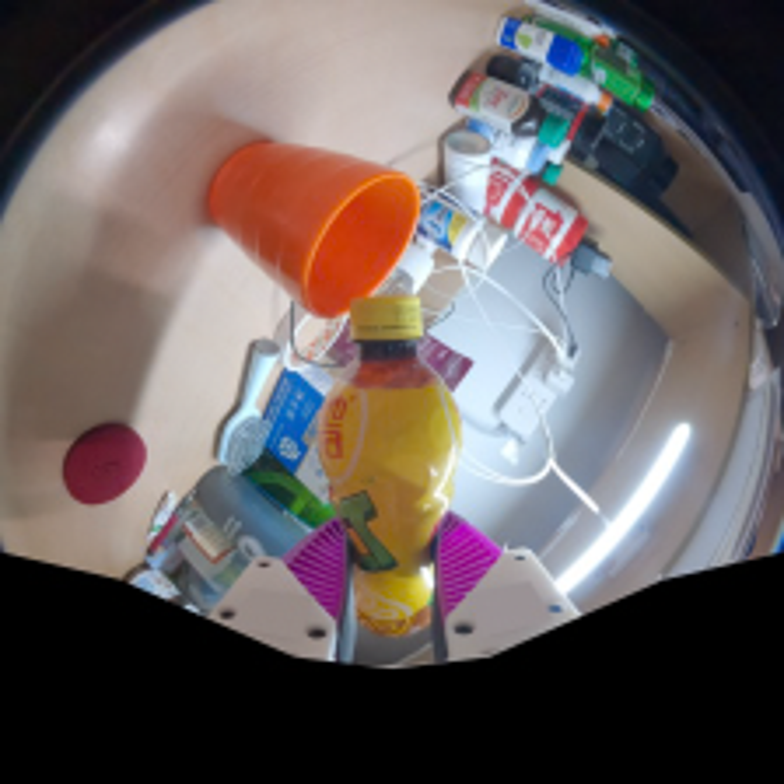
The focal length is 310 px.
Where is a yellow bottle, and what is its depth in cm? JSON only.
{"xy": [390, 435], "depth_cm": 9.4}
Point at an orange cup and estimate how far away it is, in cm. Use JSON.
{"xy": [337, 239], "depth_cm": 15.6}
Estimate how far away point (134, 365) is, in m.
0.146
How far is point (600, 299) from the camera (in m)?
0.508
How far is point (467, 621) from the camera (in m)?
0.060
